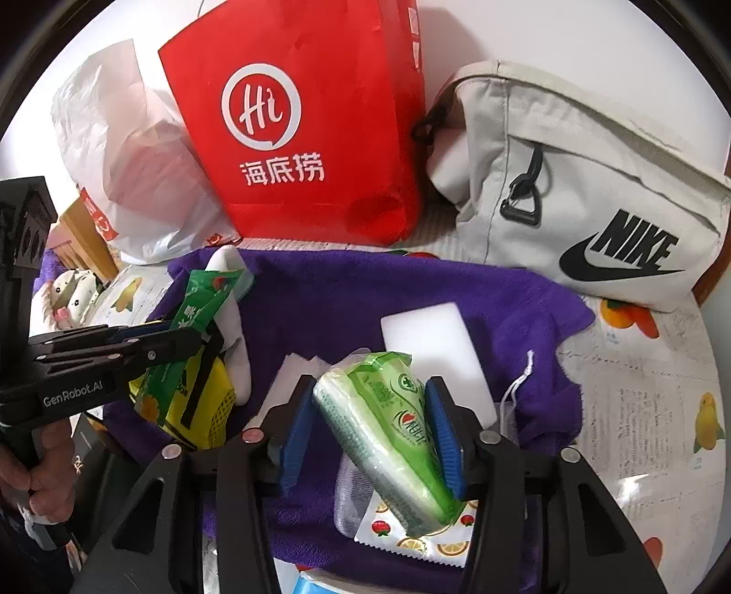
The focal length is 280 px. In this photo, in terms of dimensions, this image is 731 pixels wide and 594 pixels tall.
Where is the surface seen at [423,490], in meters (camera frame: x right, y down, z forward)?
(0.017, 0.060, 0.080)

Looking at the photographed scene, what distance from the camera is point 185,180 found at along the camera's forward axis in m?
0.26

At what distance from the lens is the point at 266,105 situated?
0.17m

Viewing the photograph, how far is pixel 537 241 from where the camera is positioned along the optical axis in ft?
0.62

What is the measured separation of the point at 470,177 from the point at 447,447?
0.679 ft

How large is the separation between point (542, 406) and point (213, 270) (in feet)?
0.80

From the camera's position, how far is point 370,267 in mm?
219

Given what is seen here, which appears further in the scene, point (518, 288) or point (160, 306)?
point (160, 306)

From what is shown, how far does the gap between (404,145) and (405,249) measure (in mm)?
107

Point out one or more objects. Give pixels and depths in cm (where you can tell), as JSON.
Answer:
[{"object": "white sponge block", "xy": [430, 334], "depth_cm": 16.2}, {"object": "green wipes pack", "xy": [384, 425], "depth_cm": 9.2}, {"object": "fruit-print tablecloth", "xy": [640, 411]}, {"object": "fruit-print sachet", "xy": [411, 539]}, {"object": "grey Nike bag", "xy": [571, 183], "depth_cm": 15.0}]

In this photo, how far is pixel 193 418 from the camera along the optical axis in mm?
155

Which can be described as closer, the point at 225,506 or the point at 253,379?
the point at 225,506

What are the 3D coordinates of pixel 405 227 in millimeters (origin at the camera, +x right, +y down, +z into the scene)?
(31, -77, 253)

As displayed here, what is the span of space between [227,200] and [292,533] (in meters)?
0.33

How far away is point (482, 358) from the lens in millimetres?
184

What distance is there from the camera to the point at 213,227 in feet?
1.04

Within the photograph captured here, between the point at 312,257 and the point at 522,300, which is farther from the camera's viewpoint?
the point at 312,257

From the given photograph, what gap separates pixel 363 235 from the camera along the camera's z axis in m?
0.27
